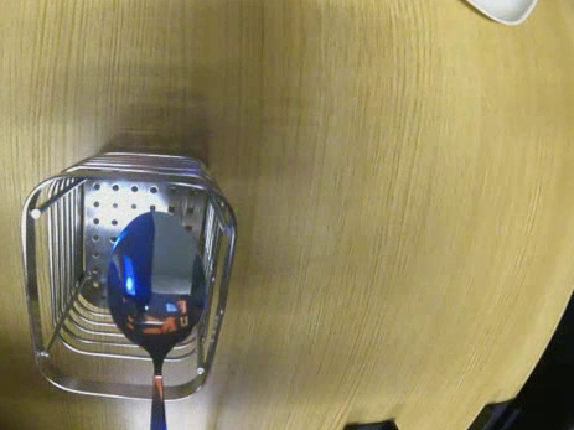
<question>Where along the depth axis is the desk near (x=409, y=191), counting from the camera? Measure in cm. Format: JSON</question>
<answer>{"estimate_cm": 26.3}</answer>
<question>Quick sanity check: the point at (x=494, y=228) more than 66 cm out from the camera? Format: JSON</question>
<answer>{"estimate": false}</answer>
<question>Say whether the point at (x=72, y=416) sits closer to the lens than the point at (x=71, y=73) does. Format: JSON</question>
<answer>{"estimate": false}</answer>
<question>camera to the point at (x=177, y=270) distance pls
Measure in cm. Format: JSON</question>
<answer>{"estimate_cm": 14.4}</answer>
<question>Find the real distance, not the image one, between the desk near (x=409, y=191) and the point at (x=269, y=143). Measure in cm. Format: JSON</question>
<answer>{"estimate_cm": 9.9}</answer>
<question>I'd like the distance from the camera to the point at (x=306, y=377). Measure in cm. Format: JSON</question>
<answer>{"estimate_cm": 28.5}</answer>
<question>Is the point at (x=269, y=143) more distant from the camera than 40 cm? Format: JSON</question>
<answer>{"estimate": false}</answer>
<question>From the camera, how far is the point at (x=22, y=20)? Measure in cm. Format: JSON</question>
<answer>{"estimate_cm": 17.8}</answer>
